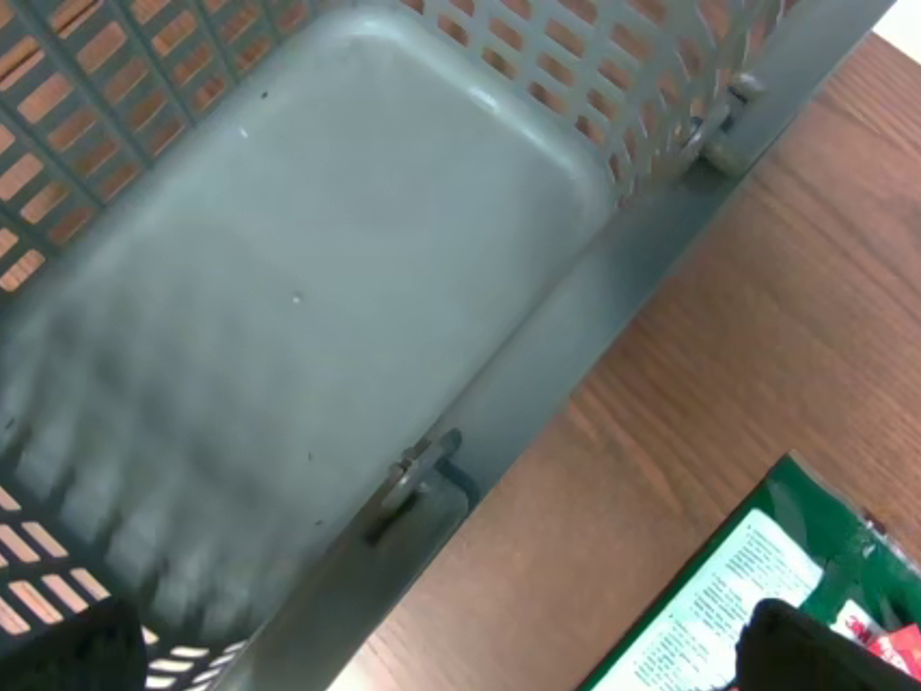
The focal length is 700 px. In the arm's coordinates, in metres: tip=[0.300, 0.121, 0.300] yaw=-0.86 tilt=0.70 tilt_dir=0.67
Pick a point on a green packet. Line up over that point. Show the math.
Green packet: pixel (708, 620)
Going straight down, the gripper lands at: (417, 582)
Offset right in the image ≈ 0.161 m
Offset up in the image ≈ -0.020 m
Image right, in the arm's axes = (cos(yaw), sin(yaw)) = (cos(-0.86), sin(-0.86)) = (0.652, -0.758)
Image up, in the arm's axes = (-sin(yaw), cos(yaw)) = (0.758, 0.652)
Move = offset right × image right + offset up × image up = 0.161 × (0.652, -0.758) + (-0.020) × (0.758, 0.652) = (0.090, -0.135) m
Goal = tip + move = (0.300, 0.121) + (0.090, -0.135) = (0.390, -0.014) m
Distance to move = √(0.090² + (-0.135)²) = 0.162 m
Lined up before moving (within 0.02 m)? 0.162 ≥ 0.02, so no
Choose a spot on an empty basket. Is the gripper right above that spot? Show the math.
Empty basket: pixel (281, 281)
Going straight down, the gripper lands at: (417, 582)
Offset right in the image ≈ -0.084 m
Offset up in the image ≈ 0.174 m
Image right, in the arm's axes = (cos(yaw), sin(yaw)) = (cos(-0.86), sin(-0.86)) = (0.652, -0.758)
Image up, in the arm's axes = (-sin(yaw), cos(yaw)) = (0.758, 0.652)
Move = offset right × image right + offset up × image up = -0.084 × (0.652, -0.758) + 0.174 × (0.758, 0.652) = (0.077, 0.177) m
Goal = tip + move = (0.300, 0.121) + (0.077, 0.177) = (0.377, 0.298) m
Distance to move = √(0.077² + 0.177²) = 0.193 m
Lined up (within 0.02 m)? 0.193 ≥ 0.02, so no
